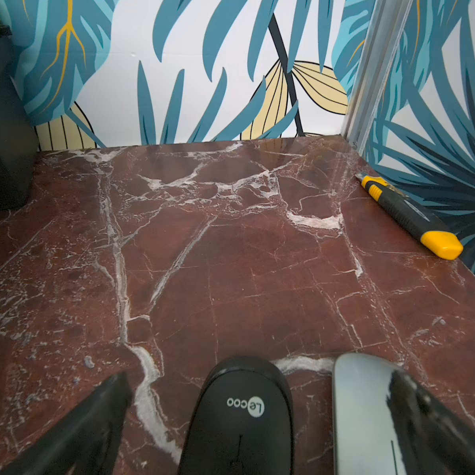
the yellow-and-black utility knife seen at 415,218 sideways correction ... right: 16.9 centimeters
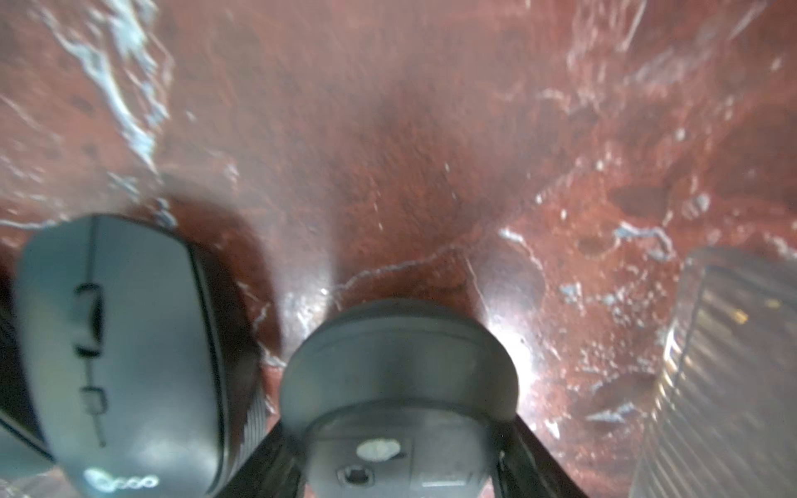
the mouse seen at 139,351 sideways correction ... left: 6.8 centimeters
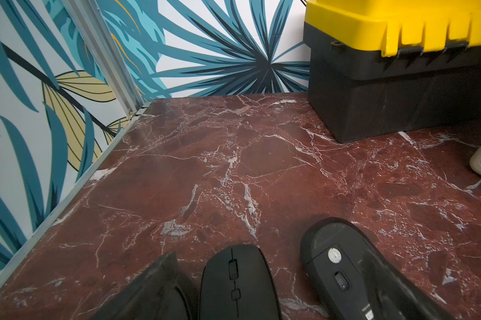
the black mouse seen at 238,296 sideways correction ... left: 2.3 centimeters
